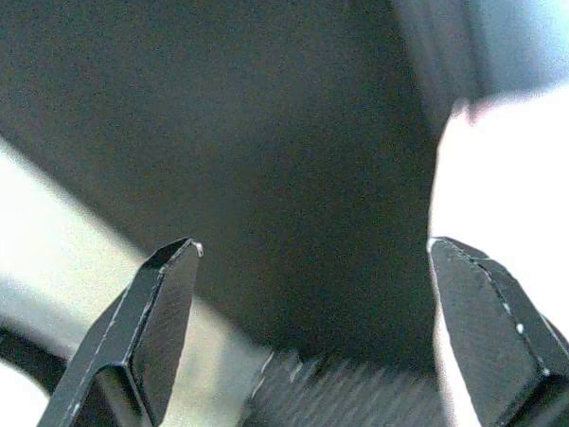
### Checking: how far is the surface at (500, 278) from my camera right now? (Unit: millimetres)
It's 80 mm away.

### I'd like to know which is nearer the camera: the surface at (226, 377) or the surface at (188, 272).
The surface at (188, 272), by the look of it.

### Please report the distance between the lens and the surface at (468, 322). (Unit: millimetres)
About 89 mm from the camera.

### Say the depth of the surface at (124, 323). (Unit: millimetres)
Maybe 72 mm.

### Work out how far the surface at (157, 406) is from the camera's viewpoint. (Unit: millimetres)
78 mm.

